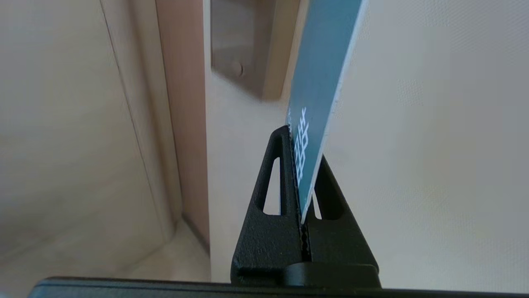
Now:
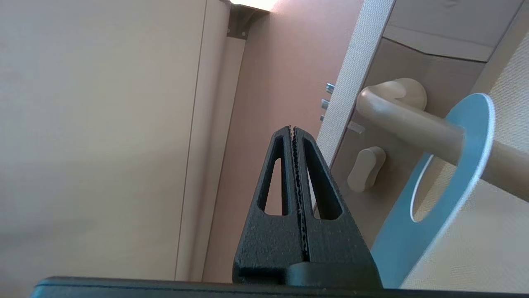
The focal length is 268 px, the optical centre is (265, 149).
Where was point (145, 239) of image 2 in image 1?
[99, 144]
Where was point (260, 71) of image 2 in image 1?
out of view
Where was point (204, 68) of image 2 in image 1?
out of view
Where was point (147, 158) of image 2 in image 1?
[61, 53]
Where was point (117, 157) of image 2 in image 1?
[22, 55]
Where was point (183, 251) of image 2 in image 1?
[146, 153]
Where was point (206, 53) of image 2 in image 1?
out of view
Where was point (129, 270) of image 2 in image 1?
[95, 176]
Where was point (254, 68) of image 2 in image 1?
out of view
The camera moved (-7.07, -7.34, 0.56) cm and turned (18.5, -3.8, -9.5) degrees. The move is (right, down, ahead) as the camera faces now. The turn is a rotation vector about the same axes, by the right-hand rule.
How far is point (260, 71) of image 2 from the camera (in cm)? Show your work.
In image 1: out of view, so can't triangulate
Depth by eye ≈ 49.3 cm
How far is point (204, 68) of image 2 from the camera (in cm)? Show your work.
In image 1: out of view, so can't triangulate
Depth by eye ≈ 47.9 cm
